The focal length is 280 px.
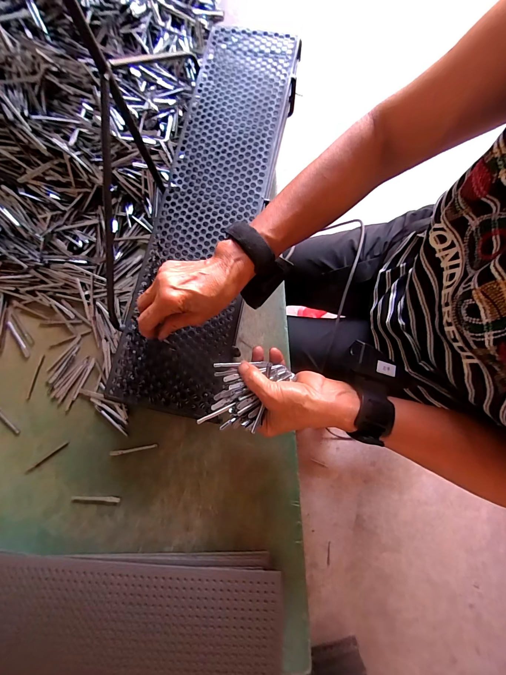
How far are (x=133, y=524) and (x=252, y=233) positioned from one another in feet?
1.339

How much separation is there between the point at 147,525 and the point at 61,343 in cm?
29.3

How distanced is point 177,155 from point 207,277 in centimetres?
24.2

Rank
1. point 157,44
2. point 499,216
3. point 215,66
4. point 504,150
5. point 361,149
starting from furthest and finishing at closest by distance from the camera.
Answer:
point 157,44
point 215,66
point 361,149
point 499,216
point 504,150

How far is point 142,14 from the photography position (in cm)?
47.6

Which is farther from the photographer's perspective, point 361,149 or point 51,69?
point 51,69

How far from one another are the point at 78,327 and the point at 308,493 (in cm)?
84.1

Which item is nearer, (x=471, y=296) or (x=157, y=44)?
(x=471, y=296)

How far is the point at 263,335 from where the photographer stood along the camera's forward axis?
1.408 feet

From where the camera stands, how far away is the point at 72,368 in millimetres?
430

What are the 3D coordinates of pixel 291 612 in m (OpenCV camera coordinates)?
(0.048, 0.343, 0.355)

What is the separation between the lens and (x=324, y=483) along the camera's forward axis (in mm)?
934

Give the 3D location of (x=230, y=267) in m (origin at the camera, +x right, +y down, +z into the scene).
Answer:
(-0.023, -0.074, 0.302)

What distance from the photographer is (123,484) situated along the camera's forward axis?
39.6 cm

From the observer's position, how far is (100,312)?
0.440 metres

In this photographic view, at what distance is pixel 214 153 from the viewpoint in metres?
0.411

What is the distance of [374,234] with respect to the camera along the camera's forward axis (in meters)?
0.480

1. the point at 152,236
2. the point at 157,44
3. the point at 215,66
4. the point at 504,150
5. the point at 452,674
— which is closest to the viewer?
the point at 504,150

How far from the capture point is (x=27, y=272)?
445 millimetres

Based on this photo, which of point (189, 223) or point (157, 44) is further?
point (157, 44)

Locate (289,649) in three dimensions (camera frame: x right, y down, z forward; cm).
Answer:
(4.4, 38.2, 34.9)

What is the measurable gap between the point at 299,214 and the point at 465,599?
1222mm

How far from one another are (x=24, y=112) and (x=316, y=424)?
0.574 m
